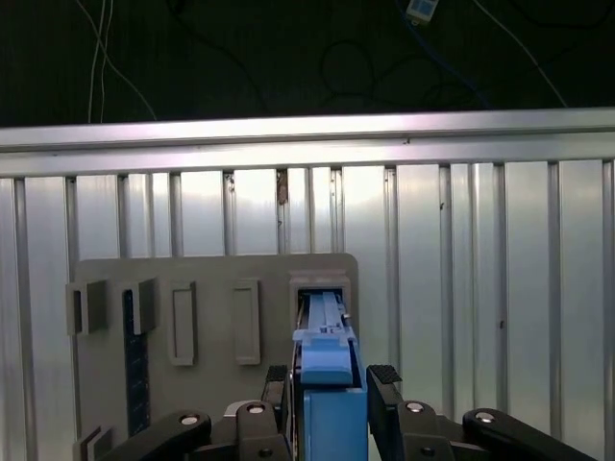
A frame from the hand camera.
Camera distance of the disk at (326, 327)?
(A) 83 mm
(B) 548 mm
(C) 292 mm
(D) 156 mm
(D)
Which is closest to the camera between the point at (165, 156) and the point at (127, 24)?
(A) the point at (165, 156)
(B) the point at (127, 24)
(A)
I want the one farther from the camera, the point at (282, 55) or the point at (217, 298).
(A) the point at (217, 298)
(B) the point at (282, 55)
(B)
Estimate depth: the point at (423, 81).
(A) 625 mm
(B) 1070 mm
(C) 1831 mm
(B)
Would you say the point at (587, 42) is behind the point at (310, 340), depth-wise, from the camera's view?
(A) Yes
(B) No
(A)
